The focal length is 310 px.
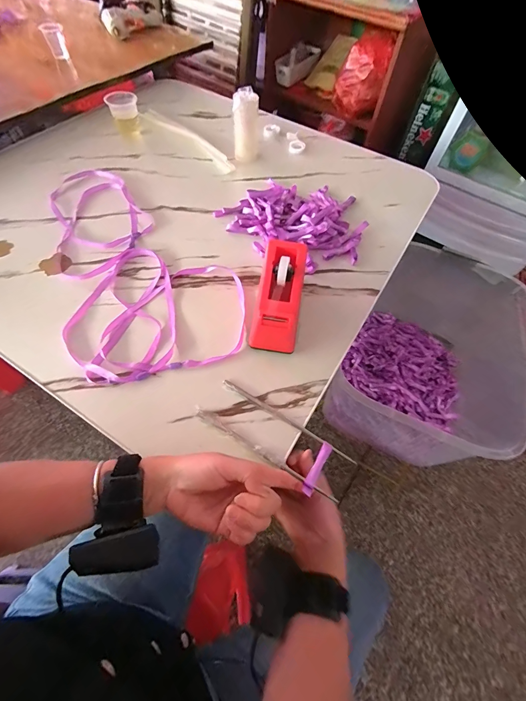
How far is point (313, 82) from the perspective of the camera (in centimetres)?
159.9

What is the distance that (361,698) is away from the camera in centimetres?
76.7

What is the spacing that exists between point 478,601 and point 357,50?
204.2 centimetres

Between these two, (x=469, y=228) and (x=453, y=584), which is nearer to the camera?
(x=453, y=584)

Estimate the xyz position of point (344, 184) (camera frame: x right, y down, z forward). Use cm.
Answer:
(17.1, -34.5, 63.9)

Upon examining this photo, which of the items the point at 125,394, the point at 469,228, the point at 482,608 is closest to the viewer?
the point at 125,394

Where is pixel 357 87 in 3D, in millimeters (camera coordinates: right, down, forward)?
(411, -1145, 1335)

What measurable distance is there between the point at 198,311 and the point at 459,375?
0.932 m

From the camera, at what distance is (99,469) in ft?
0.947

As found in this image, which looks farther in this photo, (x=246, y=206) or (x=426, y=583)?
(x=426, y=583)

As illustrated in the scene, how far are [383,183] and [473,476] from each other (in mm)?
952

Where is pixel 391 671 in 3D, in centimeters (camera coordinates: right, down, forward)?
(33.2, 83.4, 79.1)

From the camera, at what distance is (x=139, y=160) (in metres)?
0.648

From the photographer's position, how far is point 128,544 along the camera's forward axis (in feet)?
0.878

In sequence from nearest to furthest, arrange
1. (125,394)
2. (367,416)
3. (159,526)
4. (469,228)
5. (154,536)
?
(154,536) → (125,394) → (159,526) → (367,416) → (469,228)

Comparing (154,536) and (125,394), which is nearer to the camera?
(154,536)

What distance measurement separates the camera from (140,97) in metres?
0.763

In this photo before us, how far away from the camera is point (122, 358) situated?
40.3cm

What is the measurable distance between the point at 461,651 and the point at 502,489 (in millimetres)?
465

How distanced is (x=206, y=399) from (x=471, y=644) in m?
1.076

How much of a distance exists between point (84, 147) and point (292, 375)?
690mm

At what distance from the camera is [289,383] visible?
0.398 meters

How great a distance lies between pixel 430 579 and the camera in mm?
892
